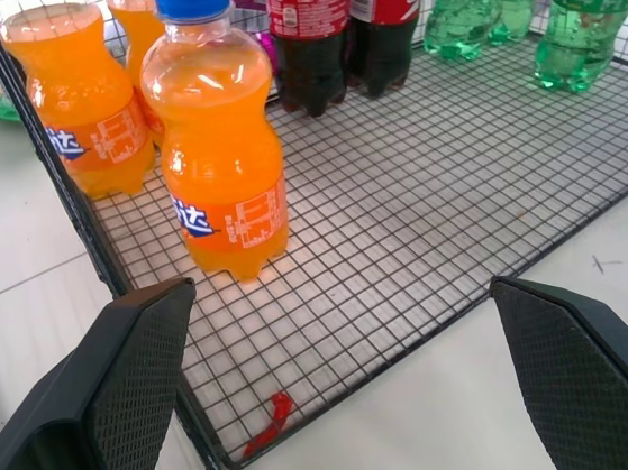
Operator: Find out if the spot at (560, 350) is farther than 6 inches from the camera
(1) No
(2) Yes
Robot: (1)
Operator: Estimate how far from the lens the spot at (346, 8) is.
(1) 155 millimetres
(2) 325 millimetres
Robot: (2)
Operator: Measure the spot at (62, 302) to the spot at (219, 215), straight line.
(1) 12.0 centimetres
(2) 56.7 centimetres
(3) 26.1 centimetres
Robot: (1)
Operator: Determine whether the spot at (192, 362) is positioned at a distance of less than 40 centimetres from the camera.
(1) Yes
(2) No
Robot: (1)
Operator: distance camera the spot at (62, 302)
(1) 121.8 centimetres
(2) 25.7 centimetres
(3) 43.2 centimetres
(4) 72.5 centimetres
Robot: (2)
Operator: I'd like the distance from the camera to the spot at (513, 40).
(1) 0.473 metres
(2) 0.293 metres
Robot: (1)
